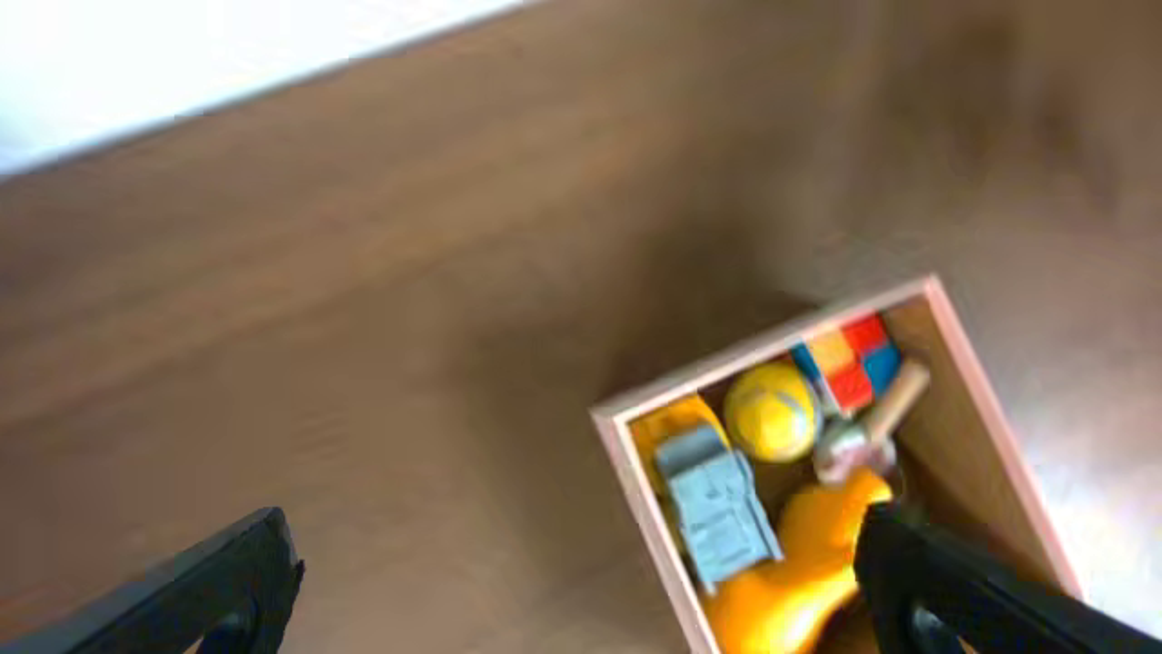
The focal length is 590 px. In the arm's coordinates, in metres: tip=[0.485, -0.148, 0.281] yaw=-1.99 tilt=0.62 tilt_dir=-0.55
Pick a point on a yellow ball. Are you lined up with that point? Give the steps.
Yellow ball: at (772, 411)
Going straight down, the gripper lands at: (539, 450)
Offset right in the picture: about 0.133 m
Offset up in the picture: about 0.024 m
Picture right, in the arm's axes = (cos(yaw), sin(yaw)) = (cos(-1.99), sin(-1.99)) = (-0.407, -0.913)
Picture up, in the arm's axes = (-sin(yaw), cos(yaw)) = (0.913, -0.407)
Move = offset right * picture right + offset up * picture up = 0.133 * (-0.407, -0.913) + 0.024 * (0.913, -0.407) = (-0.032, -0.131) m
Goal = tip + move = (0.485, -0.148) + (-0.032, -0.131) = (0.453, -0.279) m
Length of the move = sqrt((-0.032)^2 + (-0.131)^2) = 0.135 m
Lined up (within 0.02 m)? 0.135 >= 0.02, so no
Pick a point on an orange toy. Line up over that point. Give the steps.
Orange toy: at (772, 607)
Going straight down, the gripper lands at: (539, 450)
Offset right in the picture: about 0.129 m
Offset up in the picture: about -0.083 m
Picture right, in the arm's axes = (cos(yaw), sin(yaw)) = (cos(-1.99), sin(-1.99)) = (-0.407, -0.913)
Picture up, in the arm's axes = (-sin(yaw), cos(yaw)) = (0.913, -0.407)
Move = offset right * picture right + offset up * picture up = 0.129 * (-0.407, -0.913) + (-0.083) * (0.913, -0.407) = (-0.128, -0.084) m
Goal = tip + move = (0.485, -0.148) + (-0.128, -0.084) = (0.357, -0.232) m
Length of the move = sqrt((-0.128)^2 + (-0.084)^2) = 0.153 m
Lined up before the move (within 0.02 m)? 0.153 >= 0.02, so no
